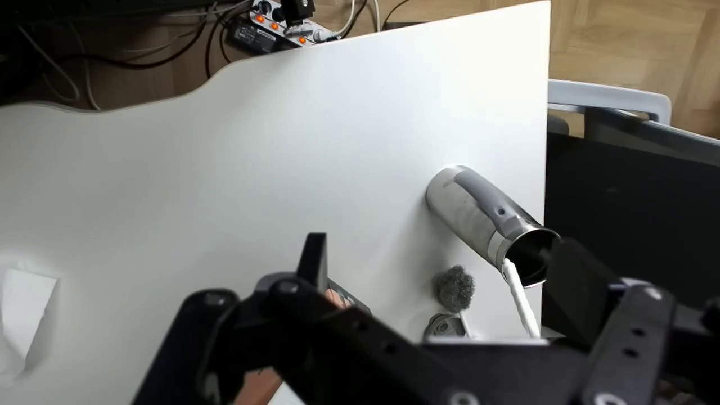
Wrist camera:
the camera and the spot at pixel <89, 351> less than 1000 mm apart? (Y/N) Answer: Y
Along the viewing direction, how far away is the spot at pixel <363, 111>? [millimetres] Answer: 616
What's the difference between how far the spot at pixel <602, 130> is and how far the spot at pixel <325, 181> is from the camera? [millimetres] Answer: 355
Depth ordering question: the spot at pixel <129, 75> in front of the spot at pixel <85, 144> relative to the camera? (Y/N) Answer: N
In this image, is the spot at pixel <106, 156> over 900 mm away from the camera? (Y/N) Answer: N
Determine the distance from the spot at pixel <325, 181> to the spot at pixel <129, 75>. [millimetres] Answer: 963
